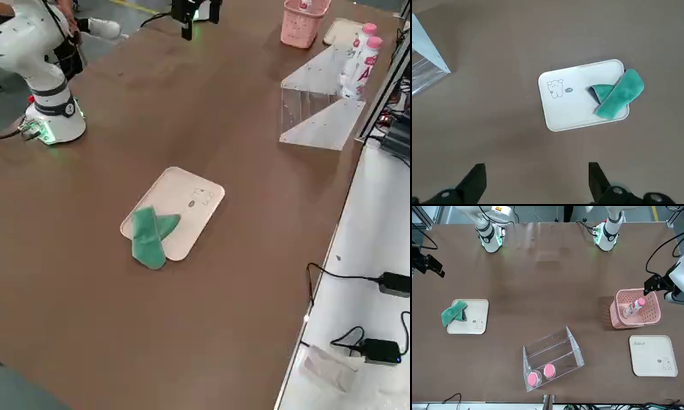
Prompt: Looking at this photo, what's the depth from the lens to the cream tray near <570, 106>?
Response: approximately 646 millimetres

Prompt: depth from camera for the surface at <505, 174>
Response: approximately 683 millimetres

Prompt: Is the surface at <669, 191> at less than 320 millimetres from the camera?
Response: nope

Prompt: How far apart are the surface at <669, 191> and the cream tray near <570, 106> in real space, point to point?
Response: approximately 516 millimetres

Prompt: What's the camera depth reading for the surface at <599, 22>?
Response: approximately 611 millimetres

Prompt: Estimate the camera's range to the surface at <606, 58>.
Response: approximately 625 millimetres

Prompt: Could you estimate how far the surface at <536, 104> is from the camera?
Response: approximately 648 millimetres

